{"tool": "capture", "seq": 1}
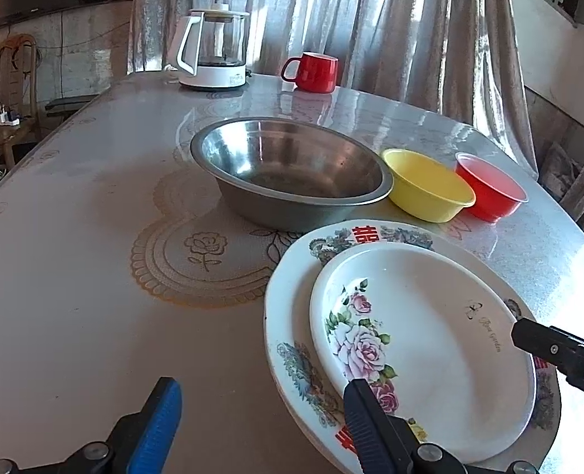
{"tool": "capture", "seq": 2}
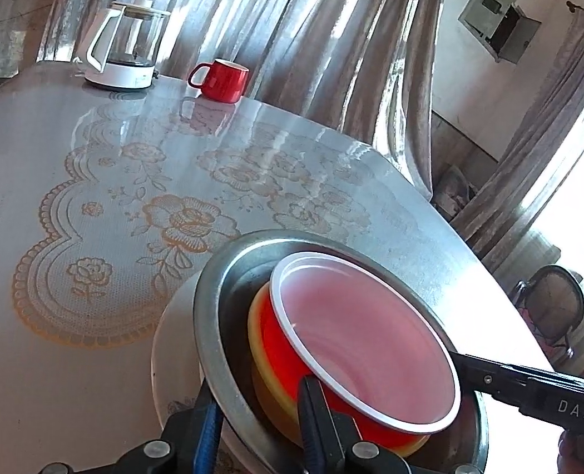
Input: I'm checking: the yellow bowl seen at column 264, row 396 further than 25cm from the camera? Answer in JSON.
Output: {"result": false}
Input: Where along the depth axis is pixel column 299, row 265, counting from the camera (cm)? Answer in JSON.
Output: {"result_cm": 17.1}
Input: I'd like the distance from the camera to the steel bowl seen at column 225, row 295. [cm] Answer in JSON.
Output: {"result_cm": 14.2}
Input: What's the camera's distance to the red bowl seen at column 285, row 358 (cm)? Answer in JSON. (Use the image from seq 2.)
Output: {"result_cm": 11.7}
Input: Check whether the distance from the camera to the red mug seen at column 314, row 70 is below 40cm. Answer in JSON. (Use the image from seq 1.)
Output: {"result": false}
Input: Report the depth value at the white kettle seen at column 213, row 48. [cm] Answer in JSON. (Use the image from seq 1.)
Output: {"result_cm": 56.7}
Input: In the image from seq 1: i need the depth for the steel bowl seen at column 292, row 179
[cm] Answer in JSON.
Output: {"result_cm": 33.7}
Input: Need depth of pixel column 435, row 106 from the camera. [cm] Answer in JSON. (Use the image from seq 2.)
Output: {"result_cm": 236.4}
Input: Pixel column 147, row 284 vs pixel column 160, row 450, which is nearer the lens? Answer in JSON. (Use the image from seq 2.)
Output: {"result": "pixel column 160, row 450"}
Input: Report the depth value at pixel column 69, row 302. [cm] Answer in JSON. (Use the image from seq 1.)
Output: {"result_cm": 18.6}
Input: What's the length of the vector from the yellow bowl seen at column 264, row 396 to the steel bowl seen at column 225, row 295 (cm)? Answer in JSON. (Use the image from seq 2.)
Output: {"result_cm": 4.7}
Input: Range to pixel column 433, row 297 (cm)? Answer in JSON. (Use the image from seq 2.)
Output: {"result_cm": 41.9}
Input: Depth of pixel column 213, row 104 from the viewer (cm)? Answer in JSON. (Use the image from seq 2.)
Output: {"result_cm": 65.2}
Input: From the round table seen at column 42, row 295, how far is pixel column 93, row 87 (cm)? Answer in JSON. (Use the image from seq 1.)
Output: {"result_cm": 205.2}
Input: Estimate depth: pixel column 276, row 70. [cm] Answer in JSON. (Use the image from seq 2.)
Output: {"result_cm": 176.6}
